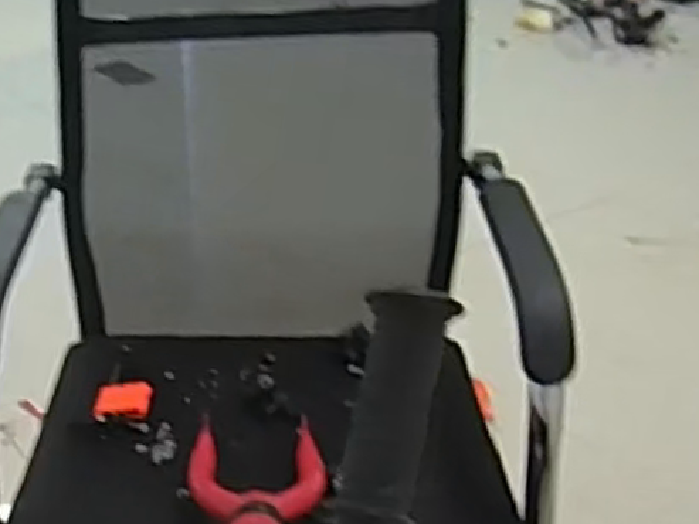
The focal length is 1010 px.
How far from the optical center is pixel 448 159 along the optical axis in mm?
1173

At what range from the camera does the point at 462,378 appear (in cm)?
116.0

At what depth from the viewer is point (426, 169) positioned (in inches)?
46.40

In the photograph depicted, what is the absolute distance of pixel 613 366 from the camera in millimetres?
2048

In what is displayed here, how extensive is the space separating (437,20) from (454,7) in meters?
0.020

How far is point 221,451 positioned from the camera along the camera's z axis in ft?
3.122

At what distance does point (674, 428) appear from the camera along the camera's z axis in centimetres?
182.7

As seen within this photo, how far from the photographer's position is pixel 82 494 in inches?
35.44

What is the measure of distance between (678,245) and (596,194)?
1.196 feet

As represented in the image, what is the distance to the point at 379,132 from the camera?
1.178 meters

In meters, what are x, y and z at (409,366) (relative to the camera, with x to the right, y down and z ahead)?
(0.020, 0.039, 0.381)

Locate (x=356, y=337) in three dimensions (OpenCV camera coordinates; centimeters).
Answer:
(0.3, 8.7, 117.5)

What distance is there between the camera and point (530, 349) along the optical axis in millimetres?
898

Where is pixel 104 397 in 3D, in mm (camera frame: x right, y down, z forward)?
(-258, 141, 1032)
